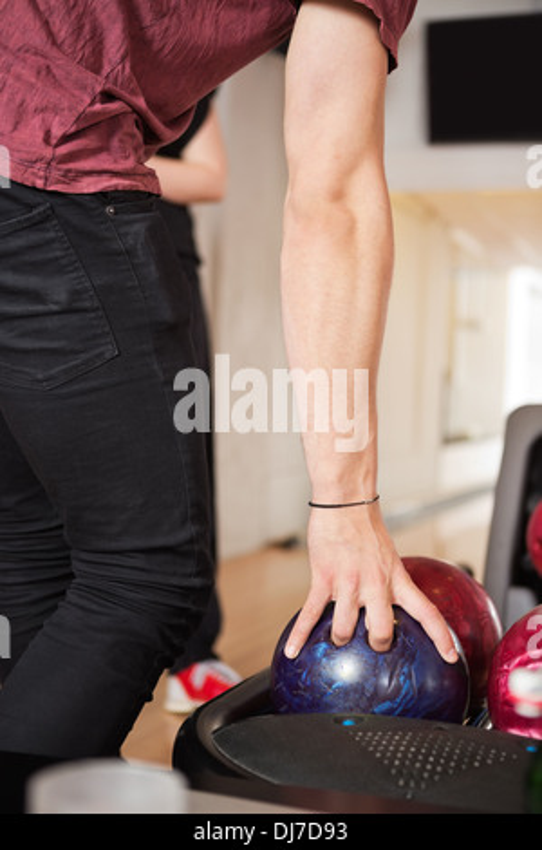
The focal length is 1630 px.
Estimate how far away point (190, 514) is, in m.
1.701
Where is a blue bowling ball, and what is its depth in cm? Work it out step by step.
Location: (369, 675)
Endpoints: (271, 670), (468, 682)
Size in the image = sqrt((468 - 271)**2 + (682 - 670)**2) = 197 px
Real size ~ 21.5 cm
Depth = focal length * real size / size in the image = 1630 * 21.5 / 197 = 177.9 cm
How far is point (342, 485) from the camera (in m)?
1.760
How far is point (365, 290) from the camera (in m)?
1.758
